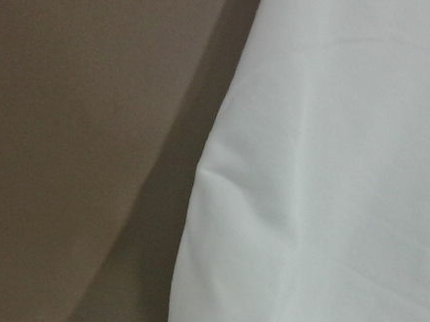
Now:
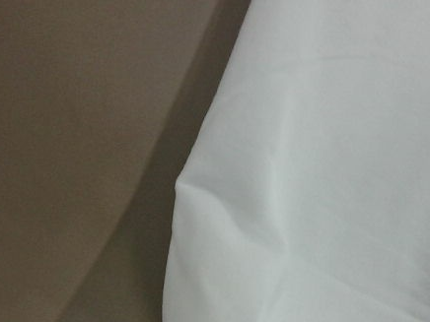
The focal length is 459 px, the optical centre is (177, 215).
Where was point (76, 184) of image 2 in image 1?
[85, 187]
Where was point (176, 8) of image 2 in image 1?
[188, 5]
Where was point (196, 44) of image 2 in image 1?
[209, 42]
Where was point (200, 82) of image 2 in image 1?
[213, 81]
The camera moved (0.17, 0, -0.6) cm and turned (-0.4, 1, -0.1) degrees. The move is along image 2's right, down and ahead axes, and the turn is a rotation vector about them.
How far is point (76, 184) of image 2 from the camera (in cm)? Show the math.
In image 1: (85, 187)
Lens distortion: small
Without the rotation = (85, 187) rotated by (0.4, -1, 0.1) degrees = (77, 184)
Parallax in x = 77 - 76 = 1 px, too small to triangulate
Depth by eye: about 18.0 cm
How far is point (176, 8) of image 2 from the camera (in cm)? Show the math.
In image 1: (188, 5)
Lens distortion: small
Without the rotation = (188, 5) rotated by (0.4, -1, 0.1) degrees = (180, 1)
Parallax in y = 1 - 8 = -7 px, too small to triangulate
Depth by eye: about 18.1 cm
